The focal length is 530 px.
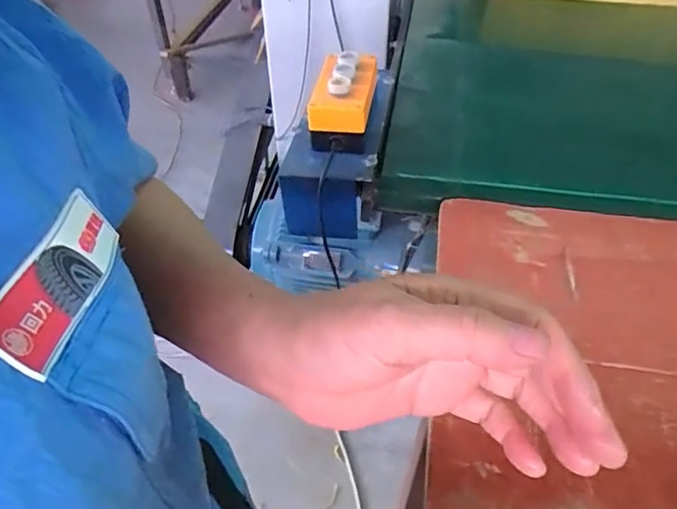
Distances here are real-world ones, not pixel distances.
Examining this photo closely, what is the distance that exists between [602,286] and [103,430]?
0.54m

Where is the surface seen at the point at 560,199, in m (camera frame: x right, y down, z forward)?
(0.285, -0.070, 0.679)

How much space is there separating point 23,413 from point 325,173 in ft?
1.76

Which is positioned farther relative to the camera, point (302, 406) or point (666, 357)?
point (666, 357)

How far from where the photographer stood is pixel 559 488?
0.40 metres

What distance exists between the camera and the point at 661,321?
0.53 metres

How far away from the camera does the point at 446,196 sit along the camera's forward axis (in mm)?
682

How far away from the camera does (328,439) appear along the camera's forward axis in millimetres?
1280

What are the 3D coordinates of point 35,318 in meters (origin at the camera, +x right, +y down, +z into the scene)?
(-0.101, 0.021, 0.177)

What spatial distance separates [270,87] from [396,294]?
1211 millimetres

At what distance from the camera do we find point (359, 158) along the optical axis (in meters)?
0.66

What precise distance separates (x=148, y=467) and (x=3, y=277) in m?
0.09

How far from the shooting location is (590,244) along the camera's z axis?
0.62 m

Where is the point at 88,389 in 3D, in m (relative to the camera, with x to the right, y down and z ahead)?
(-0.085, 0.046, 0.181)

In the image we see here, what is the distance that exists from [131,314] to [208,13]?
8.756 feet

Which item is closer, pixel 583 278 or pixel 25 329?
pixel 25 329

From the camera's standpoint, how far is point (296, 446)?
1.27m

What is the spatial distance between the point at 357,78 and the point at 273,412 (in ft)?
2.95

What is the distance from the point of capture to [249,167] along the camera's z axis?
1.51 metres

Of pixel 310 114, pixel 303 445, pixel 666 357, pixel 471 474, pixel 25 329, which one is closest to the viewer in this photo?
pixel 25 329

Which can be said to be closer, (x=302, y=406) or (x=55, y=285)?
(x=55, y=285)

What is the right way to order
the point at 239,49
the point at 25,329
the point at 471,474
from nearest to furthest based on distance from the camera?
the point at 25,329
the point at 471,474
the point at 239,49

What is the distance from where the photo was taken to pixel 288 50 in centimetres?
121.3
